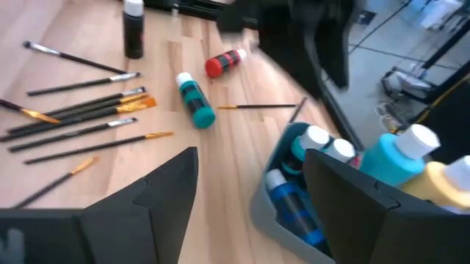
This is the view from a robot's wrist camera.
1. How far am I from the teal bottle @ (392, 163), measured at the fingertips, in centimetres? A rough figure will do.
18 cm.
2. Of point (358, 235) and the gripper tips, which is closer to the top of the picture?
The gripper tips.
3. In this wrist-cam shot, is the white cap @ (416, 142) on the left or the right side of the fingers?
Right.
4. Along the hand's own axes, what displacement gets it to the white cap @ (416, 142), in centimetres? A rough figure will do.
16 cm right, 3 cm down, 10 cm forward.
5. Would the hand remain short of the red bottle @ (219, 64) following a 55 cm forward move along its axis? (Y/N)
N.
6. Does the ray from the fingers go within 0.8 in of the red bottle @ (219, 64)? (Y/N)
N.
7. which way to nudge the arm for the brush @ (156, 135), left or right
Left.
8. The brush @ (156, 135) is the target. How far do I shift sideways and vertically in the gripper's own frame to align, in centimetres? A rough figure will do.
12 cm left, 6 cm down.
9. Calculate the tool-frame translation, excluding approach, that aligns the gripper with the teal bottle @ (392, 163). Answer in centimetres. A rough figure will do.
14 cm right, 5 cm down.
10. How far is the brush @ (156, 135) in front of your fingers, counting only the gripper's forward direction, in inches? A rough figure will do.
8 in.
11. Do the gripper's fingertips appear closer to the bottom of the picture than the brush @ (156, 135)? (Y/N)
Y.
